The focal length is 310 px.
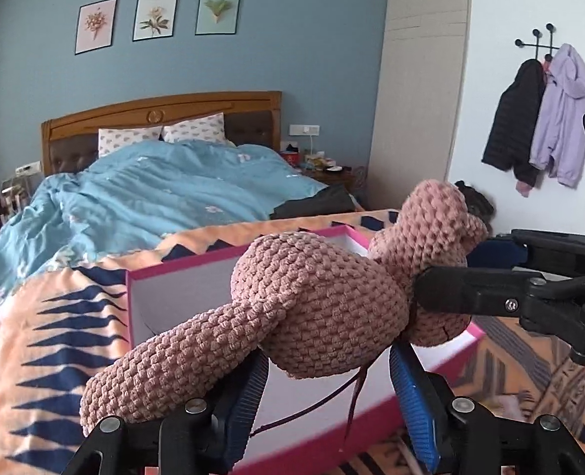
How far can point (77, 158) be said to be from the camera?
65.23 inches

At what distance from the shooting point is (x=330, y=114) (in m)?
2.256

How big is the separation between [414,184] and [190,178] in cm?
153.9

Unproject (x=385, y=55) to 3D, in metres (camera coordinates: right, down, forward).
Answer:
(0.700, -1.517, 2.109)

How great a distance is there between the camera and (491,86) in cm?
134.3

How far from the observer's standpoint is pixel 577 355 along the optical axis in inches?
2.33

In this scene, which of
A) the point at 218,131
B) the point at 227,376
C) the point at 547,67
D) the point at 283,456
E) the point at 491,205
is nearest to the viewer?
the point at 227,376

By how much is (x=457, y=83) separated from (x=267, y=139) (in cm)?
133.5

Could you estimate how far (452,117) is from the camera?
1657 mm

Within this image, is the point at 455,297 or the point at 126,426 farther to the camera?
the point at 455,297

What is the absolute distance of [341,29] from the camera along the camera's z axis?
76.97 inches

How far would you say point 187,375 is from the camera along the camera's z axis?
7.7 centimetres

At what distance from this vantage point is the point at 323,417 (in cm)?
27.1

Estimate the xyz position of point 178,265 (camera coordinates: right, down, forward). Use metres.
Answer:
(-0.128, 0.029, 0.324)

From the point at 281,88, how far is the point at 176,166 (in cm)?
106.6

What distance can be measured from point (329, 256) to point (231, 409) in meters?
0.056

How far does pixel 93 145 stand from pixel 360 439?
218.8cm

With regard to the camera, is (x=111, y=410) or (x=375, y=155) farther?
(x=375, y=155)

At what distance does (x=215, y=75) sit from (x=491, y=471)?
2.258 m

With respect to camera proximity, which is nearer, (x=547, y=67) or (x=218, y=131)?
(x=547, y=67)

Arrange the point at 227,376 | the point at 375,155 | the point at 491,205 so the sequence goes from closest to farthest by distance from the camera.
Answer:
the point at 227,376
the point at 491,205
the point at 375,155

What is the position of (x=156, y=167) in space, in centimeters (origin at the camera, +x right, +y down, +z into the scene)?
(-67.7, -35.3, 138.2)

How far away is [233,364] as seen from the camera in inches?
3.26
